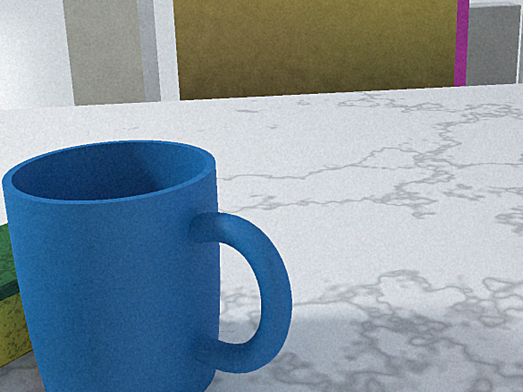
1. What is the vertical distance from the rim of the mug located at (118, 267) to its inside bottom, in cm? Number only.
7.9
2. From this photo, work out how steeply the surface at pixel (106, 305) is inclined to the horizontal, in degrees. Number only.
88
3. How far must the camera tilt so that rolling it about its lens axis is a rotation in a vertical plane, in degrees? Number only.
19
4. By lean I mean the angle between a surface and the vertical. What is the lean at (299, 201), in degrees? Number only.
90
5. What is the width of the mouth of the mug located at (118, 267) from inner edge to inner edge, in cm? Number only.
6.8
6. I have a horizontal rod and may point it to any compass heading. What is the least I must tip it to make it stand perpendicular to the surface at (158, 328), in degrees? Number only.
3
